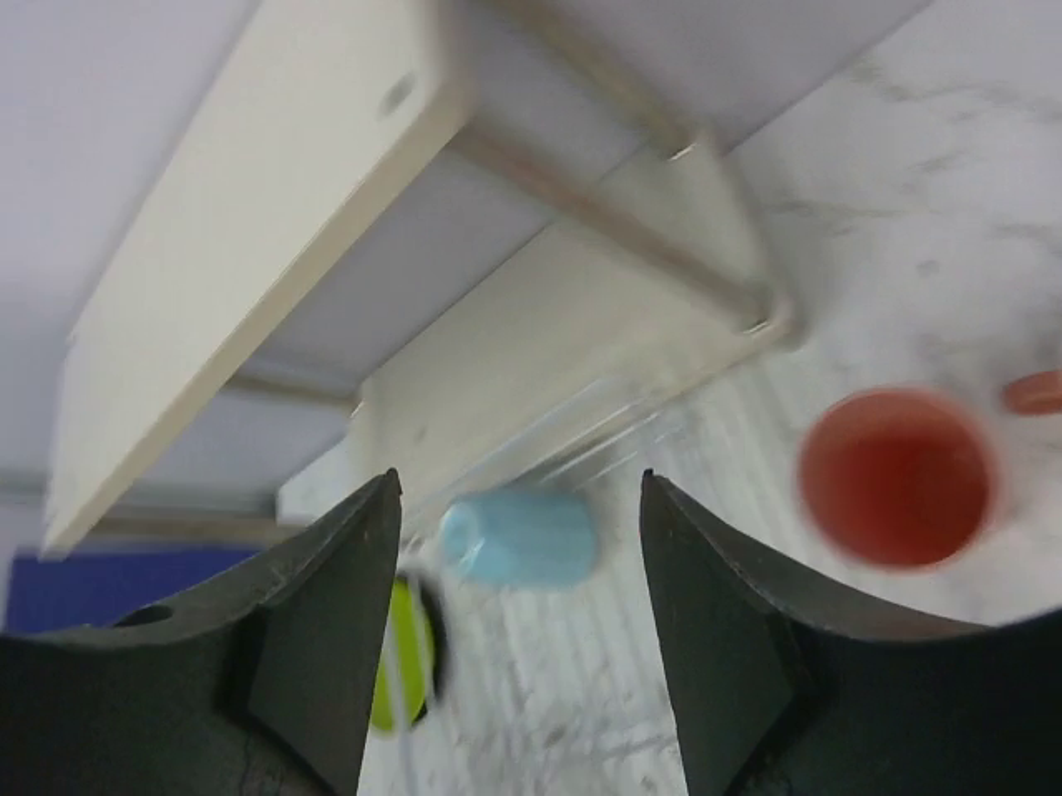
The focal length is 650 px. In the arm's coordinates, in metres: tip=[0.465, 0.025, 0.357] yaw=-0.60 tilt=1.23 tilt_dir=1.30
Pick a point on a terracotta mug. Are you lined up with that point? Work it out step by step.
Terracotta mug: at (898, 473)
Spot straight below the gripper: (901, 526)
Gap right in the image ~ 0.001 m
Gap up in the image ~ 0.032 m
Image right, in the arm's axes = (cos(yaw), sin(yaw)) = (cos(-0.60), sin(-0.60)) = (0.825, -0.565)
Image up, in the arm's axes = (-sin(yaw), cos(yaw)) = (0.565, 0.825)
Move = gap right * image right + gap up * image up = 0.001 * (0.825, -0.565) + 0.032 * (0.565, 0.825) = (0.019, 0.026) m
Goal = tip + move = (0.465, 0.025) + (0.019, 0.026) = (0.484, 0.051) m
Distance to move = sqrt(0.019**2 + 0.026**2) = 0.032 m
Lined up (within 0.02 m)? 0.032 >= 0.02, so no
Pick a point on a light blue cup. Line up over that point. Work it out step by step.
Light blue cup: at (506, 538)
Spot straight below the gripper: (901, 526)
Gap right in the image ~ -0.259 m
Gap up in the image ~ -0.002 m
Image right, in the arm's axes = (cos(yaw), sin(yaw)) = (cos(-0.60), sin(-0.60)) = (0.825, -0.565)
Image up, in the arm's axes = (-sin(yaw), cos(yaw)) = (0.565, 0.825)
Move = gap right * image right + gap up * image up = -0.259 * (0.825, -0.565) + (-0.002) * (0.565, 0.825) = (-0.215, 0.145) m
Goal = tip + move = (0.465, 0.025) + (-0.215, 0.145) = (0.250, 0.170) m
Distance to move = sqrt((-0.215)**2 + 0.145**2) = 0.259 m
Lined up before moving (within 0.02 m)? 0.259 >= 0.02, so no
